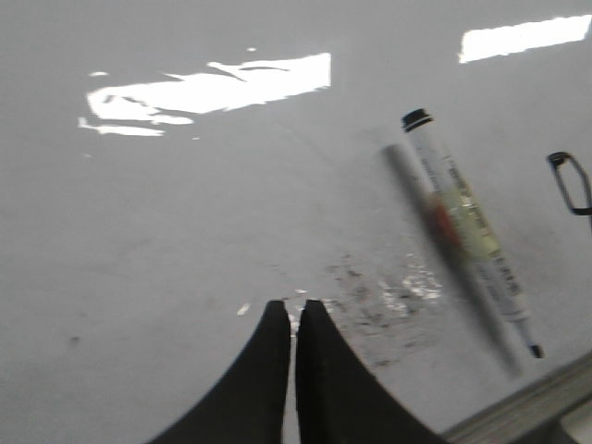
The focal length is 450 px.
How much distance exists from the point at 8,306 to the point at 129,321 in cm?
4.1

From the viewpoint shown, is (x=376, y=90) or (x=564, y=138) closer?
(x=376, y=90)

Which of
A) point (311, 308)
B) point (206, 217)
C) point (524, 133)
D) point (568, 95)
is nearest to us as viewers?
point (311, 308)

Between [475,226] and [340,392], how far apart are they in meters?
0.192

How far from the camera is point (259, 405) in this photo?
69 mm

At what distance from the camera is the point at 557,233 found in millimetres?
284

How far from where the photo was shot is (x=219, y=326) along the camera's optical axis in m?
0.190

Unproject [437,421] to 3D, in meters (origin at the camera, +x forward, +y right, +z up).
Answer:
(0.216, 0.066, -0.102)

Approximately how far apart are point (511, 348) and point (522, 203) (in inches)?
3.47

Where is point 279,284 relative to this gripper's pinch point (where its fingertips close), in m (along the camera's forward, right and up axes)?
(0.089, -0.007, -0.003)

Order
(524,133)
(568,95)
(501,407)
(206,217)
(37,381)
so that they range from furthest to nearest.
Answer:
(568,95) > (524,133) > (501,407) > (206,217) > (37,381)

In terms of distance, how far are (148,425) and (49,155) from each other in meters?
0.110

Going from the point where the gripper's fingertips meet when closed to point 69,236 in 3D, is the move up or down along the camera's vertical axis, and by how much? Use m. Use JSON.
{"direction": "up", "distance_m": 0.020}

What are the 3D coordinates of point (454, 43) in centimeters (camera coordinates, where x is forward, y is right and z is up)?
(29.3, 10.1, 10.2)

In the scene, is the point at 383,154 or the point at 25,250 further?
the point at 383,154

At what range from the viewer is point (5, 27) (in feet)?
0.607

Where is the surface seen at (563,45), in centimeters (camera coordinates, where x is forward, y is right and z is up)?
(33.5, 19.5, 11.5)

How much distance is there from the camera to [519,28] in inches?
12.65

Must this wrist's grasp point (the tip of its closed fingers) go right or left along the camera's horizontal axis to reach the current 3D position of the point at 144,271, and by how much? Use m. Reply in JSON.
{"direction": "left", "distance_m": 0.061}

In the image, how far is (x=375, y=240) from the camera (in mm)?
232

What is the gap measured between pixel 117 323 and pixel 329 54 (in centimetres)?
17.2

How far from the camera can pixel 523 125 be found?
0.300 m

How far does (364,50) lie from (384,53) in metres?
0.014

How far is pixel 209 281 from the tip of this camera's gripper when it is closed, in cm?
8.6

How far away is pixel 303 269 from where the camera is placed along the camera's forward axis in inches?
8.36

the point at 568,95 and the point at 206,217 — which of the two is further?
the point at 568,95

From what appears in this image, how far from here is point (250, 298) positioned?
0.652 feet
